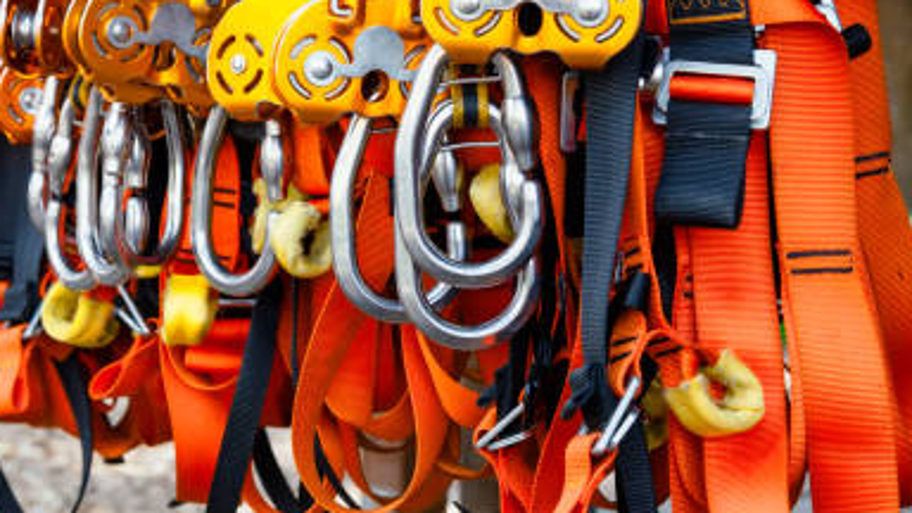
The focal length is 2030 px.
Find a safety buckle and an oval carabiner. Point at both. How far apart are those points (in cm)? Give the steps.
Safety buckle: at (727, 72), depth ≈ 90.8 cm
Oval carabiner: at (421, 169), depth ≈ 89.8 cm
Offset across the image ≈ 14.4 cm
Depth offset = 90.8 - 89.8 = 1.0 cm
Straight-line distance = √(offset across the image² + depth offset²) = √(14.4² + 1.0²) = 14.4 cm
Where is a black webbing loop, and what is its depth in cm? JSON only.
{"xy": [1, 483], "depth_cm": 129.4}
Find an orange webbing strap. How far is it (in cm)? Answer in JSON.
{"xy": [830, 307], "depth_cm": 91.1}
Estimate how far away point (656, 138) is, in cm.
93.0
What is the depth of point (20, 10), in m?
1.092
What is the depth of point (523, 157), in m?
0.902
